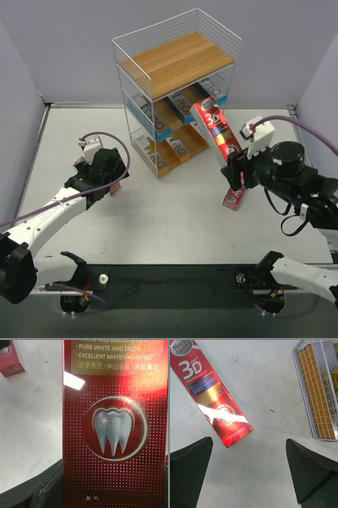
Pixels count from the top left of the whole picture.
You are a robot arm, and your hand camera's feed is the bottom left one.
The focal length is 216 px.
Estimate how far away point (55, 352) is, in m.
0.581
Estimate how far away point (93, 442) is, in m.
0.108
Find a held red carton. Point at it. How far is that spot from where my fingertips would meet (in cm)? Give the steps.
Where the fingertips would meet: pixel (109, 456), depth ~ 14.9 cm
Held red carton: pixel (114, 408), depth ~ 10.7 cm
Ahead = object depth - fingertip depth = 10.7 - 14.9 = -4.2 cm
Right of the fingertips ~ 0.3 cm
Down from the fingertips ~ -2.9 cm
Straight-line distance = sqrt(ahead**2 + right**2 + down**2) = sqrt((-4.2)**2 + 0.3**2 + (-2.9)**2) = 5.1 cm
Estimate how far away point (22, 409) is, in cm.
53.4
